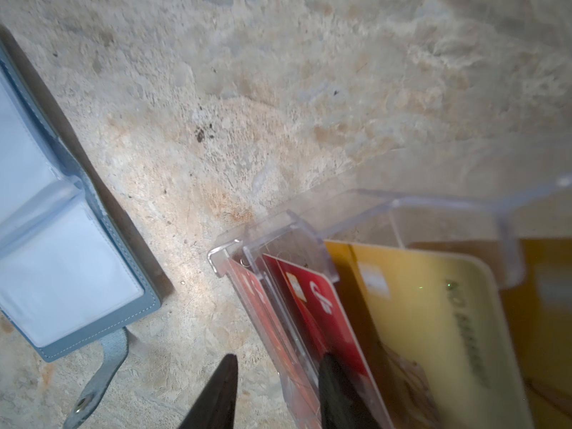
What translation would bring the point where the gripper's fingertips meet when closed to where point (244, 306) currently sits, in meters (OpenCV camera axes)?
(-0.020, -0.004, 0.053)

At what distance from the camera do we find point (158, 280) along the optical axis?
14.4 centimetres

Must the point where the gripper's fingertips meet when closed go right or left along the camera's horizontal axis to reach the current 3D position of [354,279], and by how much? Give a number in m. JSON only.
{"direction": "right", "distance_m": 0.026}

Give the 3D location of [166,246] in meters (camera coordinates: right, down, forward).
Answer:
(-0.072, 0.019, 0.139)

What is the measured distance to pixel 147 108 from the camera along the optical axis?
0.410 feet

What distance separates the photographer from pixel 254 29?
118 millimetres

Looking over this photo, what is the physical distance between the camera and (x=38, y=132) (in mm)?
118

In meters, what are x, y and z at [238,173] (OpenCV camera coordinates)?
(-0.026, -0.020, 0.131)

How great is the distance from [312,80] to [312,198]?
0.176 ft

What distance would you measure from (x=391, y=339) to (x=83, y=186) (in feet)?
0.522

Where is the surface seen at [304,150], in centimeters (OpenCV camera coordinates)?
(0.9, -3.0, 12.8)

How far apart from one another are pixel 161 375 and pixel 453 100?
9.09 inches

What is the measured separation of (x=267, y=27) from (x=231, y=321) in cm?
15.1

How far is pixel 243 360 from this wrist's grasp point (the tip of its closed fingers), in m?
0.075

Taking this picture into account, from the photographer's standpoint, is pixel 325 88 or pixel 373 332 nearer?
pixel 373 332

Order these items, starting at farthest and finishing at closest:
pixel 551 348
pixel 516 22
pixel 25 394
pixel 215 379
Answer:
1. pixel 25 394
2. pixel 516 22
3. pixel 215 379
4. pixel 551 348

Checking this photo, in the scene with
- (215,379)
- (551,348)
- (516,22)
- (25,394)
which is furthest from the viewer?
(25,394)

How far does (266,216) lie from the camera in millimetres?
135

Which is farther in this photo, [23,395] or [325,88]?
[23,395]

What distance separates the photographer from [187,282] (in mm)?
143

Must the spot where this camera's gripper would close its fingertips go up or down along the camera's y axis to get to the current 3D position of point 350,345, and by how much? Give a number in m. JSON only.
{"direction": "up", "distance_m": 0.020}

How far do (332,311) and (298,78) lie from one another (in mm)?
103

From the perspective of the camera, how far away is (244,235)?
0.436ft

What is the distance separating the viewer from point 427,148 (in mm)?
126

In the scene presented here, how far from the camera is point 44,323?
14.2 centimetres

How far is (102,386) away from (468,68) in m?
0.242

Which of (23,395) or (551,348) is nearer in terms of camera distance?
(551,348)
